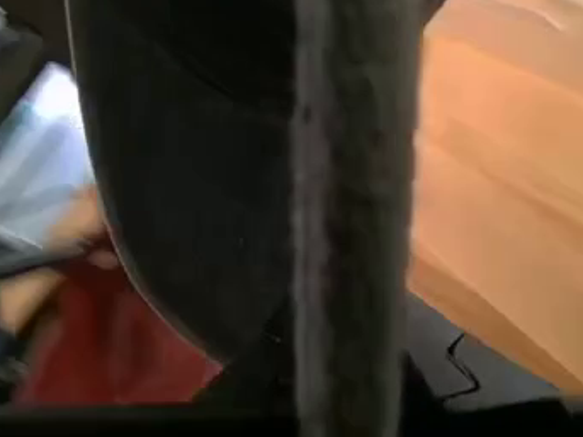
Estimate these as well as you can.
lens-to-spot at (11, 346) distance - 63 centimeters
the spot at (155, 391) vs the spot at (469, 376) nearer - the spot at (469, 376)
real distance the spot at (515, 376) to the spot at (4, 351) - 66 centimeters
deeper object, the spot at (4, 351) vs the spot at (510, 107) - the spot at (4, 351)
farthest of the spot at (575, 101) and the spot at (515, 376) - the spot at (575, 101)
distance from the spot at (575, 101) to the spot at (155, 391) - 37 centimeters
